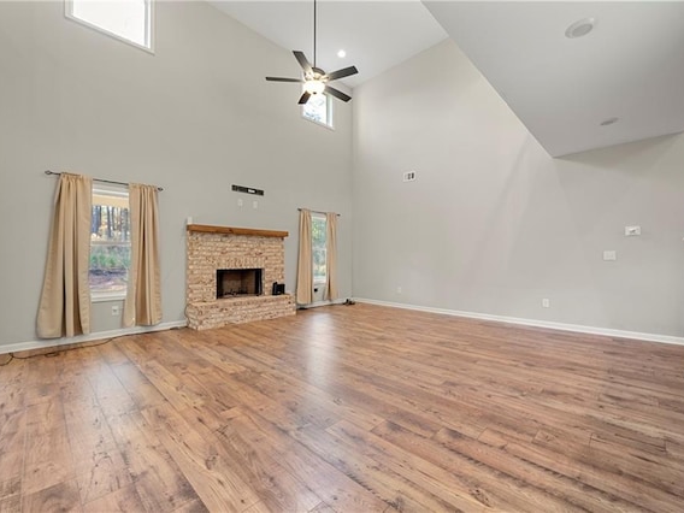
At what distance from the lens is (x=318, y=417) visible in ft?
7.14

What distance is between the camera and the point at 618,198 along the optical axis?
170 inches

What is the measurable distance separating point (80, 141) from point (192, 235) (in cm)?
185

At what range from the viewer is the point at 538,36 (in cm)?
229

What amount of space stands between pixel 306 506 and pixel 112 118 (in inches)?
214

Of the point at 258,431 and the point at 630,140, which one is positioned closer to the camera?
the point at 258,431

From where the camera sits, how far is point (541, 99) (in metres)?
3.18

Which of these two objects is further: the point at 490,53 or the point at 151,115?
the point at 151,115

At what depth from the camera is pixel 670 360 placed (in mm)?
3247

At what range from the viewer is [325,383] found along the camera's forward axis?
2.75 metres

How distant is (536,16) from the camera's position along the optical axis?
2.10m

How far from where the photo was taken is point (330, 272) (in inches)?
289

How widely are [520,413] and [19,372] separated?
14.8ft

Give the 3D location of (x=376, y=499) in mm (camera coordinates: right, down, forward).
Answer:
(160, 1103, 1420)

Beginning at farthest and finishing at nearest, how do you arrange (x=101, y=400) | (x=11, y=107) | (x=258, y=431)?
(x=11, y=107) > (x=101, y=400) > (x=258, y=431)

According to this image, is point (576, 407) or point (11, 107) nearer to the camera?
point (576, 407)

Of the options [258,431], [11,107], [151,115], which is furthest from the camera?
[151,115]

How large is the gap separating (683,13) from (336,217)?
609cm

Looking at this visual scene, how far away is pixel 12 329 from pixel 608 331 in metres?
7.76

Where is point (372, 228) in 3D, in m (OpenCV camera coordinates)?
(0.75, -0.68, 7.48)

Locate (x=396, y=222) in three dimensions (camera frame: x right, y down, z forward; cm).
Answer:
(125, -77, 699)

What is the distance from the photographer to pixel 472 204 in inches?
226

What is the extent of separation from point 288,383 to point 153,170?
13.4ft
